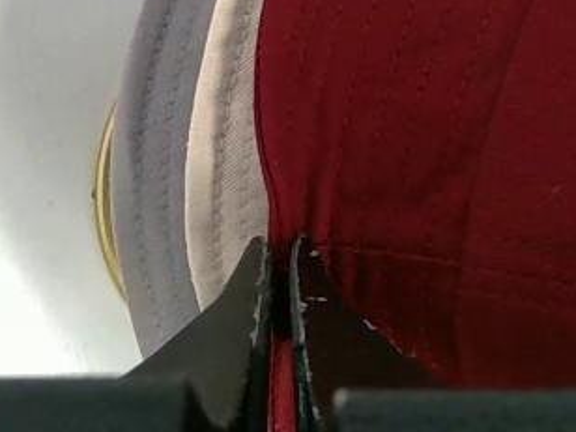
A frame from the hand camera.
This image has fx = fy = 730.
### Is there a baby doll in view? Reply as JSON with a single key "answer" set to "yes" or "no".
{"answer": "no"}

### In this picture, how far from the camera is the spot at [356, 186]?
Approximately 13.7cm

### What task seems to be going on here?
Picking up or stacking hats

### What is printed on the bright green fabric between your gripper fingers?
The fabric between my gripper fingers is dark red, not bright green, and I see no print on it.

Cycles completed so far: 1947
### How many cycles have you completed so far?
I have completed 1947 cycles so far.

### Work out how far the beige hat @ [225, 70] is from the camera's viewpoint.
Approximately 14.4cm

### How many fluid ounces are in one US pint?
There are 16 US fluid ounces in one US pint.

